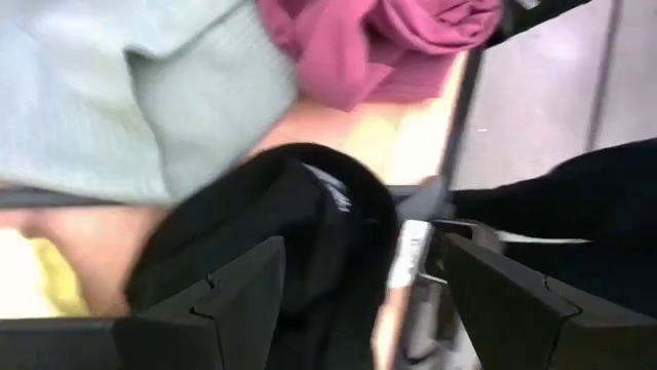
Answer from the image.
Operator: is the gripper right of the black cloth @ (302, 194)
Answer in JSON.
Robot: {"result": true}
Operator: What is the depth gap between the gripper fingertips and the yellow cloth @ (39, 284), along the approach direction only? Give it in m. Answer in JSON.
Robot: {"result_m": 0.018}
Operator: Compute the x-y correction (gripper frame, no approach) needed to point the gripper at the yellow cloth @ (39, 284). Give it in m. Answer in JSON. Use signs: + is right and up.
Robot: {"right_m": -0.131, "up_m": -0.029}
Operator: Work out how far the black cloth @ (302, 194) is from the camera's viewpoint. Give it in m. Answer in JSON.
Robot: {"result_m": 0.160}
